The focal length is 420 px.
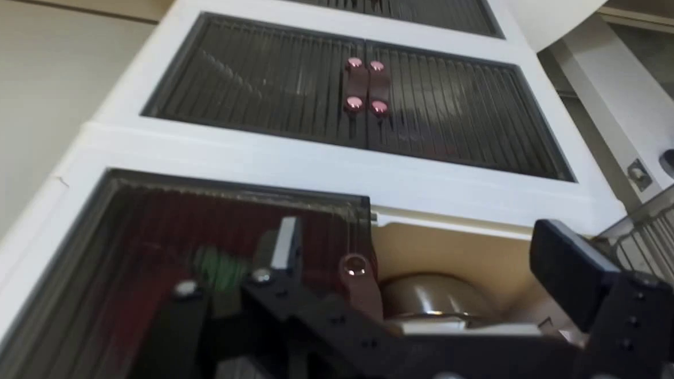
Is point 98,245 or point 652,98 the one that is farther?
point 652,98

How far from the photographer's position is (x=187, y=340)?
0.090 metres

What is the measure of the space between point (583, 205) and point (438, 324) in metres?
0.160

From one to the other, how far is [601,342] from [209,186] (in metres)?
0.273

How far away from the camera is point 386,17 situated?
0.553 meters

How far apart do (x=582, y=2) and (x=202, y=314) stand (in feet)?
3.111

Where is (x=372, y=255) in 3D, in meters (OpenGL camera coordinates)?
(0.025, -0.047, -0.296)

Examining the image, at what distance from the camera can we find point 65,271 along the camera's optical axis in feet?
0.849

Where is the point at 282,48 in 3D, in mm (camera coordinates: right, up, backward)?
(-60, 156, -462)

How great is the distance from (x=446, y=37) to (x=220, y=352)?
502 millimetres

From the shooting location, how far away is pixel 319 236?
300 millimetres

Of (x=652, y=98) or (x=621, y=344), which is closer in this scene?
(x=621, y=344)

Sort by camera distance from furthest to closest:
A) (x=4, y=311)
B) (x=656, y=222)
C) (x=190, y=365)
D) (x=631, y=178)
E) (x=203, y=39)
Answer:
(x=631, y=178), (x=203, y=39), (x=656, y=222), (x=4, y=311), (x=190, y=365)

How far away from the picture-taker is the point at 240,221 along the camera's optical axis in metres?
0.301

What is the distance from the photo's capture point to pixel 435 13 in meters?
0.595

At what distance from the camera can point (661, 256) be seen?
0.999ft

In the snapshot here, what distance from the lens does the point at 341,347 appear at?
84 millimetres

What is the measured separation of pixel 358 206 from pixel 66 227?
0.651 feet

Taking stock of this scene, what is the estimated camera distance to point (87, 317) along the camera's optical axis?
24.3cm

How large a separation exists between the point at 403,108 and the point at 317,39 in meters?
0.145

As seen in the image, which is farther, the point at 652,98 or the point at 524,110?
the point at 652,98

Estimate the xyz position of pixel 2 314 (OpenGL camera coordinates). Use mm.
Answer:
(-186, -70, -234)

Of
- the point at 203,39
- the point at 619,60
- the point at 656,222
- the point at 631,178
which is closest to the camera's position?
the point at 656,222
